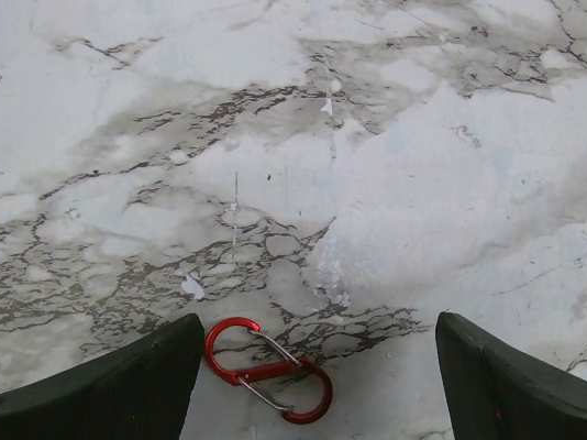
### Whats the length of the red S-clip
Approximately 53 millimeters.

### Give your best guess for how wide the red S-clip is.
Approximately 19 millimeters.

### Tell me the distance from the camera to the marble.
Approximately 168 millimeters.

